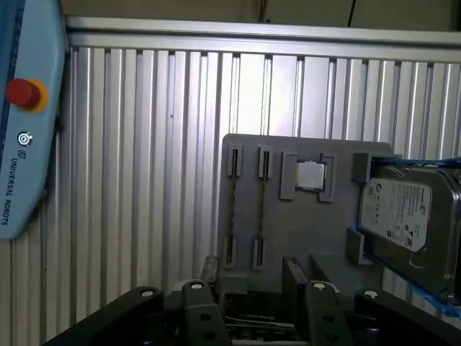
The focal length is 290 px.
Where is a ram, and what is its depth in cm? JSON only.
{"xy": [262, 209], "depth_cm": 34.7}
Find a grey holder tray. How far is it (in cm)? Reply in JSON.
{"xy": [302, 231], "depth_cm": 35.1}
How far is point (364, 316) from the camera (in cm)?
10.0
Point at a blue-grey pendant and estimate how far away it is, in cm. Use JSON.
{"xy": [25, 144], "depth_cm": 31.9}
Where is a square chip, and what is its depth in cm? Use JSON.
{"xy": [312, 174], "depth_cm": 33.7}
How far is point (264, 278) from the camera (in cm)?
35.6
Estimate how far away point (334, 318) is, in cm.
8.5
